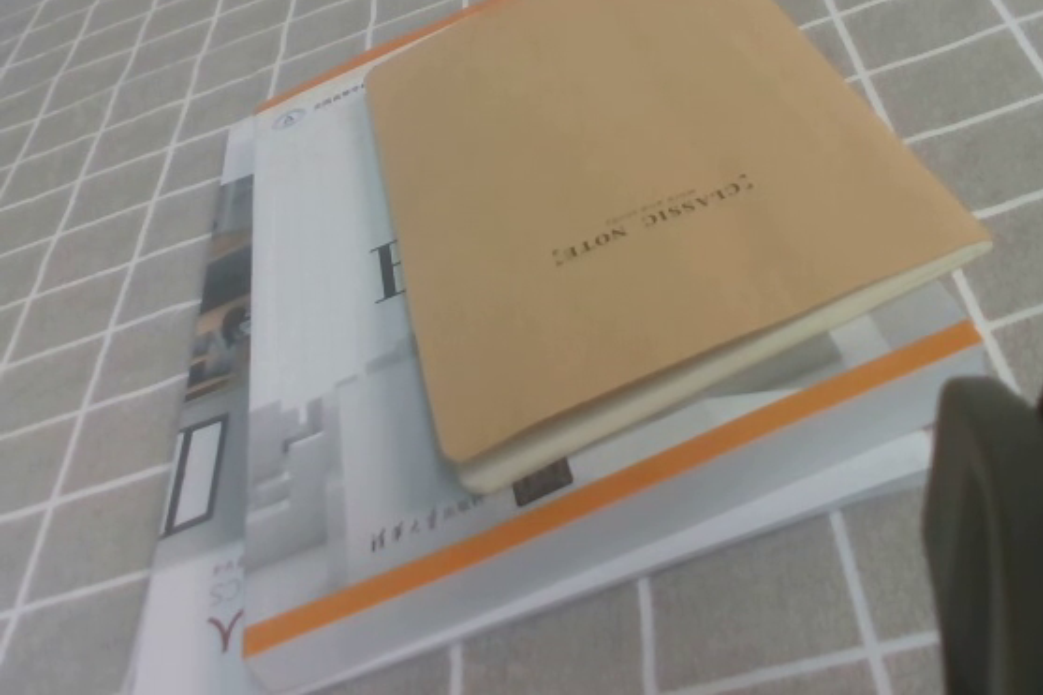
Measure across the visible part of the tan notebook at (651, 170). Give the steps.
Actual size ≈ 14.4 cm
Edge pixels: (409, 290), (841, 78)
Apparent size = √((841 - 409)² + (290 - 78)²) = 481 px
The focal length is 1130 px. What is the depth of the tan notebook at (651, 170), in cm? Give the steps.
Depth = focal length × actual size / apparent size = 1130 × 14.4 / 481 = 33.8 cm
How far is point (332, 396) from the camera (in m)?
0.333
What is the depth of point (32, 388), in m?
0.432
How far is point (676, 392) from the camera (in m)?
0.279
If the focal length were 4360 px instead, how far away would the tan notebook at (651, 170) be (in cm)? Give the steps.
Depth = focal length × actual size / apparent size = 4360 × 14.4 / 481 = 130.5 cm
